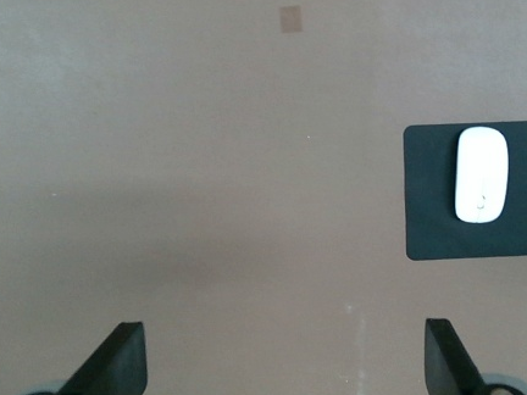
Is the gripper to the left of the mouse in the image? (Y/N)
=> Y
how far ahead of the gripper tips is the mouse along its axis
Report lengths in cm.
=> about 38.7 centimeters
